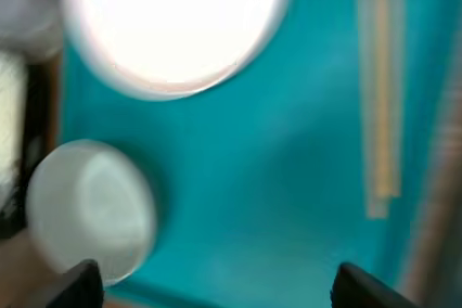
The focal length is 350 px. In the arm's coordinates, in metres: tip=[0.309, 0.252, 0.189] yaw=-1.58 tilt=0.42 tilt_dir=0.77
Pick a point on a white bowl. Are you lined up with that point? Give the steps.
White bowl: pixel (90, 203)
Where the gripper would land: (290, 167)
Error right in the image ~ -0.189 m
Error up in the image ~ -0.046 m
Image right, in the arm's axes = (cos(yaw), sin(yaw)) = (cos(-1.58), sin(-1.58)) = (-0.009, -1.000)
Image up, in the arm's axes = (-sin(yaw), cos(yaw)) = (1.000, -0.009)
Move = error right * image right + error up * image up = -0.189 * (-0.009, -1.000) + (-0.046) * (1.000, -0.009) = (-0.044, 0.189) m
Goal = tip + move = (0.309, 0.252) + (-0.044, 0.189) = (0.265, 0.441) m
Distance to move = sqrt((-0.044)**2 + 0.189**2) = 0.194 m
Lined up (within 0.02 m)? 0.194 >= 0.02, so no
